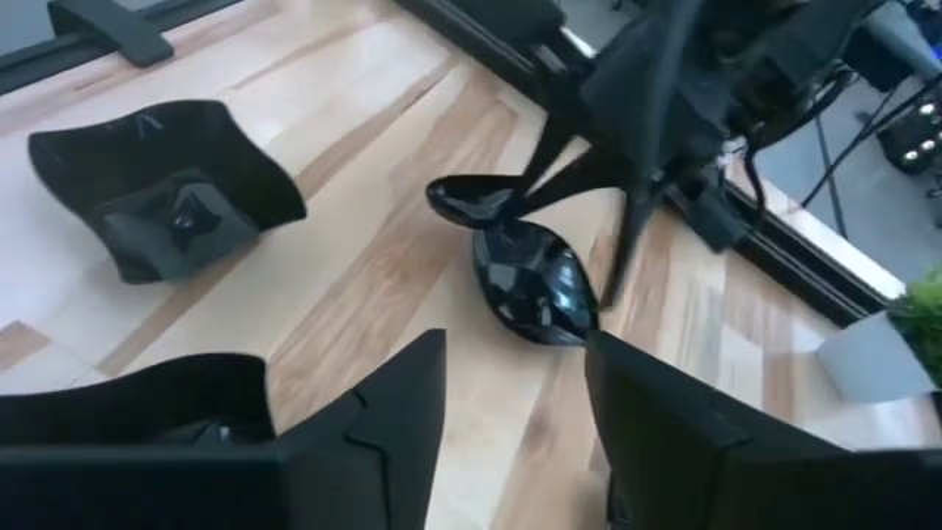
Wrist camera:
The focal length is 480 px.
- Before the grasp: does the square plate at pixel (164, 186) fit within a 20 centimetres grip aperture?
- yes
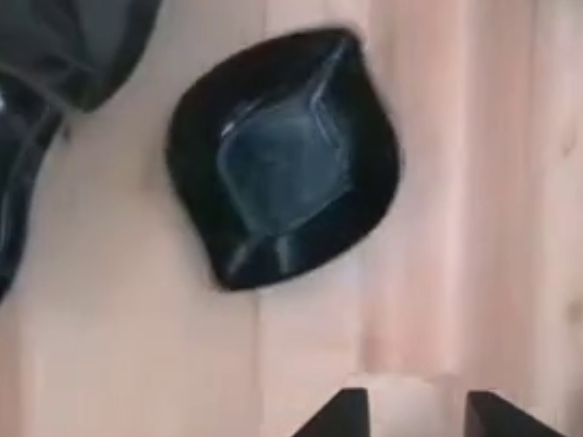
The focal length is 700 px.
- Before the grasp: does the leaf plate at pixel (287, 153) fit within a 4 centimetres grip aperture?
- no
